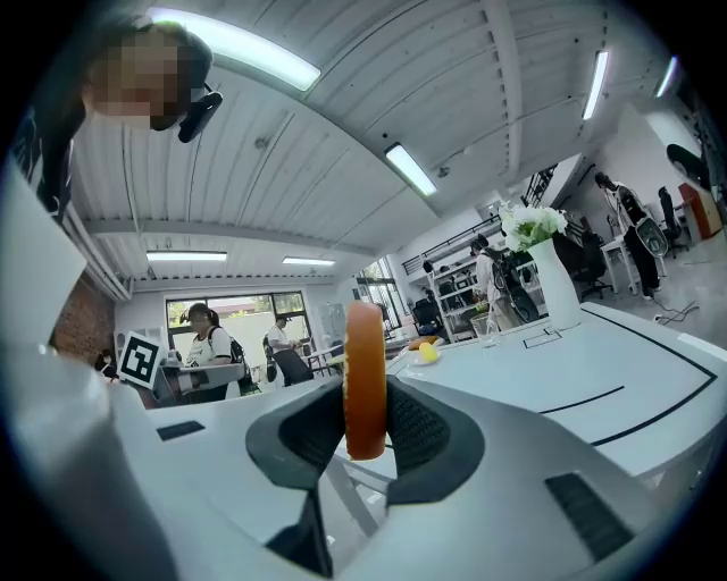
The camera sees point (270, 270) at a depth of 3891 mm.
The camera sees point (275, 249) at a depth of 3121 mm.
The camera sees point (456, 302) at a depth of 3646 mm.
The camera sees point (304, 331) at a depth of 4703 mm.
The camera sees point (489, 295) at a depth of 1802 mm.
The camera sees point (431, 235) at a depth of 6064 mm.
